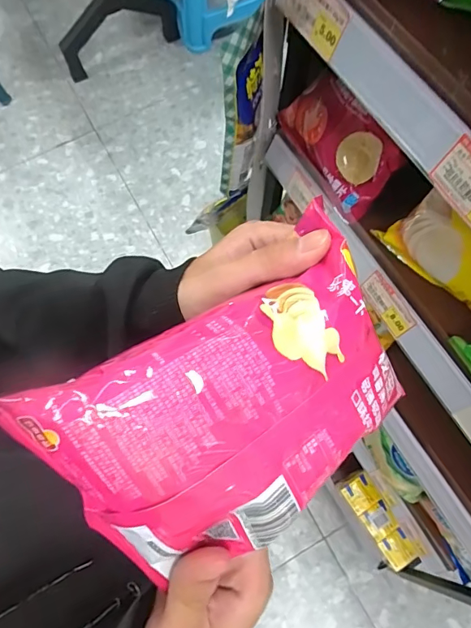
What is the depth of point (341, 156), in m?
0.468
